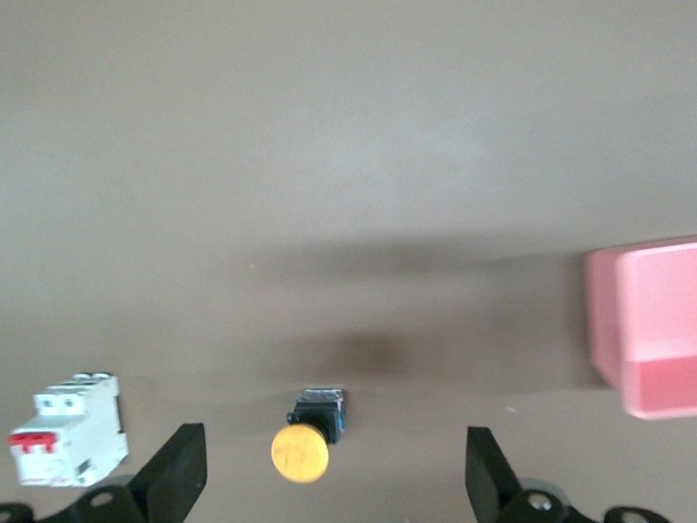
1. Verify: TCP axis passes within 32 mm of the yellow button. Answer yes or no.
no
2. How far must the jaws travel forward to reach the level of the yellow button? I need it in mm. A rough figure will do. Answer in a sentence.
The forward distance from the fingertips along the approach axis to the yellow button is 113 mm.
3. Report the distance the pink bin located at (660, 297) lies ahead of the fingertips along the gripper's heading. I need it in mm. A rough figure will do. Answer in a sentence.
Moving straight along its axis, the tool tip reaches the level of the pink bin after 173 mm.
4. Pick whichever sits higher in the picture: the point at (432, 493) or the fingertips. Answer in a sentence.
The fingertips are higher in the picture.
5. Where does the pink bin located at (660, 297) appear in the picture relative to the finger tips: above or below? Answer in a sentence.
In the picture, the pink bin located at (660, 297) is above the finger tips.
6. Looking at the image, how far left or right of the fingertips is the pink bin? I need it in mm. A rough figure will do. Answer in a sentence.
The side-to-side move that centers the gripper on the pink bin is 234 mm to the right.
